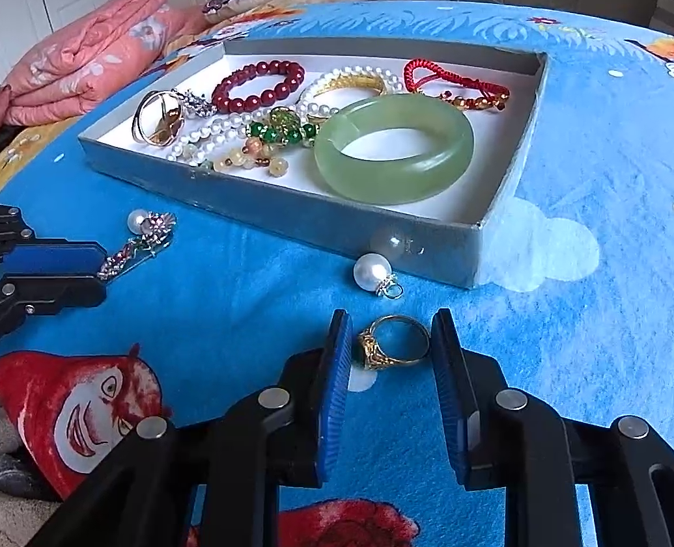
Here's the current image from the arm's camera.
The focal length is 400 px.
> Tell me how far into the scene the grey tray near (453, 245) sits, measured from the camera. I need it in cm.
Around 12.5cm.
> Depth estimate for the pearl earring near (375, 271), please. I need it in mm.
Around 142mm.
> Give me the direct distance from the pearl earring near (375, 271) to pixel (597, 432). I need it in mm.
Around 91mm.
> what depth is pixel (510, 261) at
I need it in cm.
Around 14.4cm.
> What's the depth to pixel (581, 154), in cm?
Around 17.7cm.
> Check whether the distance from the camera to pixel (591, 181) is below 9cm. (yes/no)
No.
